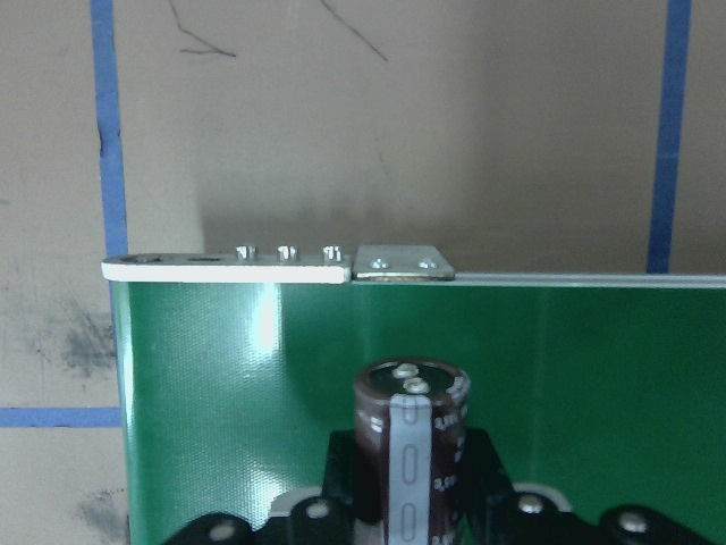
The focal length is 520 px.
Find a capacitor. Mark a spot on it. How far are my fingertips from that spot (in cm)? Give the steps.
Where the fingertips would meet: at (406, 463), depth ≈ 16.0 cm
Capacitor: at (410, 397), depth ≈ 12.3 cm
Forward = object depth - fingertip depth = 12.3 - 16.0 = -3.7 cm
Right of the fingertips ≈ -0.2 cm
Down from the fingertips ≈ -2.9 cm
Distance = √(forward² + right² + down²) = √((-3.7)² + (-0.2)² + (-2.9)²) = 4.7 cm
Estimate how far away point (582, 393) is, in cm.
17.6
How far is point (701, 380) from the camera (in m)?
0.175
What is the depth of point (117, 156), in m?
0.232
